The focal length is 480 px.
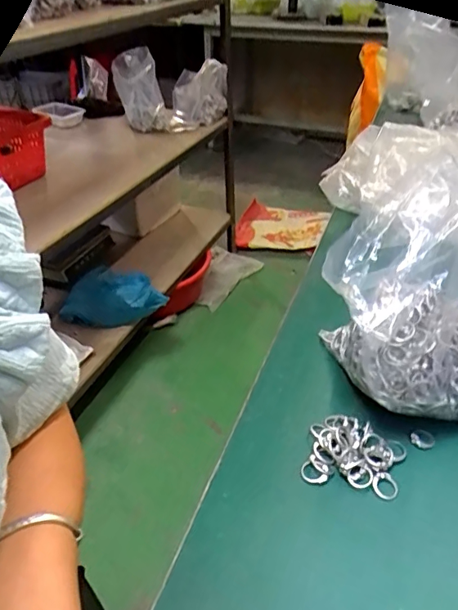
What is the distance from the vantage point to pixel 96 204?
1498mm

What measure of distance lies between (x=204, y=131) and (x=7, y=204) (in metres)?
1.47

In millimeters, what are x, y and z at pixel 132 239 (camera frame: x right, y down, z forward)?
(-363, -244, 1789)

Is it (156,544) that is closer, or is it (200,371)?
(156,544)

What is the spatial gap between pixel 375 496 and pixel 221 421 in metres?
0.92

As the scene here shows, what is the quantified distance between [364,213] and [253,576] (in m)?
0.55

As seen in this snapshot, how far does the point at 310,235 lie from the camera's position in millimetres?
2051

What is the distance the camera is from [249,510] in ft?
1.23

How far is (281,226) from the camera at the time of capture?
7.285 feet

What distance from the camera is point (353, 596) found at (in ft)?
1.06

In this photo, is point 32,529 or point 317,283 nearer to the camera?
point 32,529

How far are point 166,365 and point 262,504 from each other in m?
1.20

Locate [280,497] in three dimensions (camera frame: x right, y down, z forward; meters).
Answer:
(0.042, 0.155, 0.383)

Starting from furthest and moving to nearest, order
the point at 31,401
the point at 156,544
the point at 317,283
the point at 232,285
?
the point at 232,285
the point at 156,544
the point at 317,283
the point at 31,401

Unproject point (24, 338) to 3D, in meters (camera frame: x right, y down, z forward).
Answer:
(-0.109, 0.018, 0.256)

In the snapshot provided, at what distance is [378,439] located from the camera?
409 mm

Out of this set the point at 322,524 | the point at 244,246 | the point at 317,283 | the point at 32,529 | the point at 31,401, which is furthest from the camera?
the point at 244,246

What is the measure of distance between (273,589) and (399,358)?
0.21m

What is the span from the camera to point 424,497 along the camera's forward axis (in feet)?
1.26

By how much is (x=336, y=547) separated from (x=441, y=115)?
37.51 inches

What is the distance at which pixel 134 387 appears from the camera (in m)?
1.52

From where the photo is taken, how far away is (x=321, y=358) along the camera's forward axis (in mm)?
510

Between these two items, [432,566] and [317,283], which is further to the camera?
[317,283]
